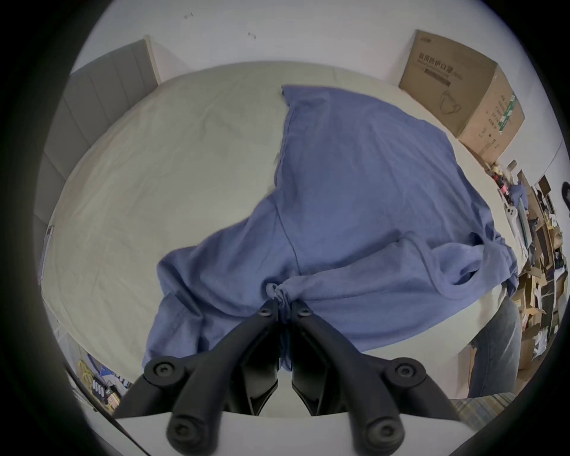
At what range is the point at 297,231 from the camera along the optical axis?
0.15 meters

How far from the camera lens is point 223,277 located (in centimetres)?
12.8

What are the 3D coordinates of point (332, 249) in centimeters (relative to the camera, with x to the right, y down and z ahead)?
(4.4, 1.9, 15.1)

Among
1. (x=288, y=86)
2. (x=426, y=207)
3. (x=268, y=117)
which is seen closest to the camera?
(x=426, y=207)

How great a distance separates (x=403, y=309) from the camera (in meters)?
0.12

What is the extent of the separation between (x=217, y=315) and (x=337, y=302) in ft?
0.33

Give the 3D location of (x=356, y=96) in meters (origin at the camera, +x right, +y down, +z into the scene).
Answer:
(0.181, -0.337, 0.315)

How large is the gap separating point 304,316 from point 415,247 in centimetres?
14.2

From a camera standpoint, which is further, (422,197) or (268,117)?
(268,117)

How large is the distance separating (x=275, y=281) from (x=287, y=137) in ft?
0.66

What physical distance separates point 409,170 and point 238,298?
291mm

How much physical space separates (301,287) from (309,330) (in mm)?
47

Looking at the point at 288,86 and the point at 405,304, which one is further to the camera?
the point at 288,86

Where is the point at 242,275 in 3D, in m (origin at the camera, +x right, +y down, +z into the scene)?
(-0.035, 0.038, 0.131)

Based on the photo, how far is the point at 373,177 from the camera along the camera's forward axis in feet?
0.65

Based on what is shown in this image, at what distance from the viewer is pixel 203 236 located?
0.513 ft

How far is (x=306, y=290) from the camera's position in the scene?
11.6 cm

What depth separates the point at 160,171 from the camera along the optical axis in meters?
0.20

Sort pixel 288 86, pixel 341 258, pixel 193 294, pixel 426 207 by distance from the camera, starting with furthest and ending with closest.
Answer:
1. pixel 288 86
2. pixel 426 207
3. pixel 341 258
4. pixel 193 294

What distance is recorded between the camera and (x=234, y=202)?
17.6cm

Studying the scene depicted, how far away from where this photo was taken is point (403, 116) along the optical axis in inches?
11.96

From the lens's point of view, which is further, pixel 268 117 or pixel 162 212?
pixel 268 117

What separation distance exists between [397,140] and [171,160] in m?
0.40
